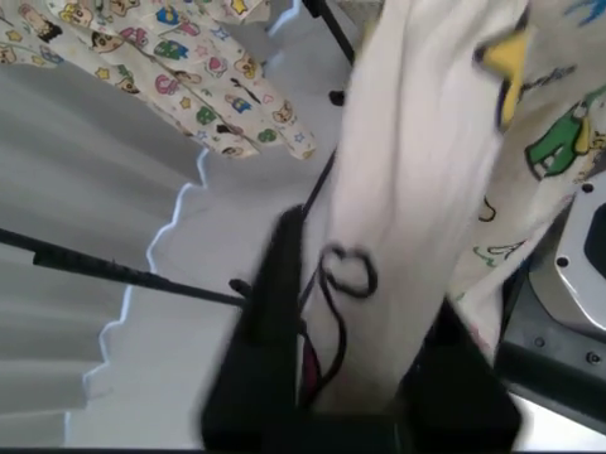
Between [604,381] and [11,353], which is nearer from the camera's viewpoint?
[604,381]

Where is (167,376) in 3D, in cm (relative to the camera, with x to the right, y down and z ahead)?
(-45.0, 49.9, 133.7)

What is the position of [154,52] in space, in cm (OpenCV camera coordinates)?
(-24.6, -29.1, 67.1)

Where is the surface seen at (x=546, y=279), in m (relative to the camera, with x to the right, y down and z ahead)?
(0.185, 0.040, 0.308)

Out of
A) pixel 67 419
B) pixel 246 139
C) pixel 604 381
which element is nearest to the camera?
pixel 604 381

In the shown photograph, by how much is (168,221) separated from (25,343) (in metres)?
0.608

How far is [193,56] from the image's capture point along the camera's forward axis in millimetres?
689

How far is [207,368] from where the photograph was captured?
1.284 metres

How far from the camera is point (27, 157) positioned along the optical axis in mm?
1119

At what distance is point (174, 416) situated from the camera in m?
1.278

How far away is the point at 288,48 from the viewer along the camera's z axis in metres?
1.560

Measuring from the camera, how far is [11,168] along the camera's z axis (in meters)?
1.098

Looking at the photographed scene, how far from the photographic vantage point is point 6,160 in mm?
1085

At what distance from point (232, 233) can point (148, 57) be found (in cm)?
78.6

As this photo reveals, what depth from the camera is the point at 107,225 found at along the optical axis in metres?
1.387

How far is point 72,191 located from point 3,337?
1.609 ft

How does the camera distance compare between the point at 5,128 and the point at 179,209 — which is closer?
the point at 5,128

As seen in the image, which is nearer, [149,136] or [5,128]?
[5,128]

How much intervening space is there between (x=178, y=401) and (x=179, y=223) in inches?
24.71

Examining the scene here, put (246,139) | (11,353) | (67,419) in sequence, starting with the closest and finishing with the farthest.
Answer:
1. (246,139)
2. (11,353)
3. (67,419)

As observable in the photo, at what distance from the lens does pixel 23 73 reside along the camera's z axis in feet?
3.414

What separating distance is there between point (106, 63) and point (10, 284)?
871 mm

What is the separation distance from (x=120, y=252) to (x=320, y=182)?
76.2 centimetres
